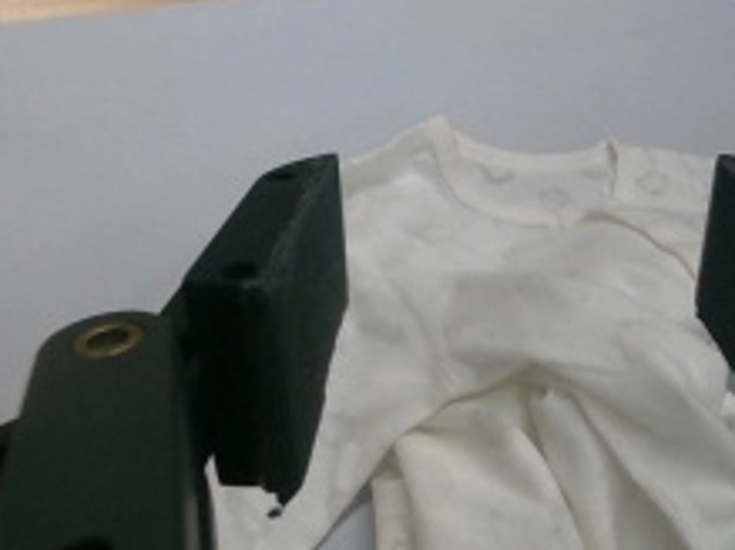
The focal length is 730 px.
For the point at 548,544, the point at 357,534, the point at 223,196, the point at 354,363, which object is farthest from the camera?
the point at 223,196

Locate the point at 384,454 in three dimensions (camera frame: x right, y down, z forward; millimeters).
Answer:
(6, 59, 240)

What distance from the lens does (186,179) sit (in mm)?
312

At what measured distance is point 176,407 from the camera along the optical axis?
0.233 feet

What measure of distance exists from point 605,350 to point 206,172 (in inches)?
7.35

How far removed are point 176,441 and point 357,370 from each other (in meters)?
0.200

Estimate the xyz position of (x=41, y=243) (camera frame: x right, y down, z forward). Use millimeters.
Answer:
(-114, -11, 278)

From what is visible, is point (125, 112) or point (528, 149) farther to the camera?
point (528, 149)

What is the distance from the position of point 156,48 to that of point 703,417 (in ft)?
0.968

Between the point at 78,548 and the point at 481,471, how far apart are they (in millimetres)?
173

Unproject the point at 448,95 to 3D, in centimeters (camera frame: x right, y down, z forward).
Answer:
(4.3, -9.5, 38.5)

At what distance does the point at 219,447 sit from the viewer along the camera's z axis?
8.9cm

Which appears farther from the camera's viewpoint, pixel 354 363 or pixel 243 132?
pixel 243 132

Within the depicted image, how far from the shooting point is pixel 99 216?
0.291 metres

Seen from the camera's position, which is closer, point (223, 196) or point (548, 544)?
point (548, 544)

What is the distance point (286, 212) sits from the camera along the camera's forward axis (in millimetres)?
96

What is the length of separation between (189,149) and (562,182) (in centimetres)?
17.4

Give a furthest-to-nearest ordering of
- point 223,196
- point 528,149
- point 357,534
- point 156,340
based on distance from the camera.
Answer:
point 528,149 → point 223,196 → point 357,534 → point 156,340

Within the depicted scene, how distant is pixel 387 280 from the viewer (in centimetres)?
29.5

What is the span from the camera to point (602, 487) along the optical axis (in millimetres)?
211

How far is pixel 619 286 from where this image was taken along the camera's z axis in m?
0.230

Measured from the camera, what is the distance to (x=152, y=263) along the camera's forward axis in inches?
11.07

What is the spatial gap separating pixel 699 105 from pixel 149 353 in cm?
43.7
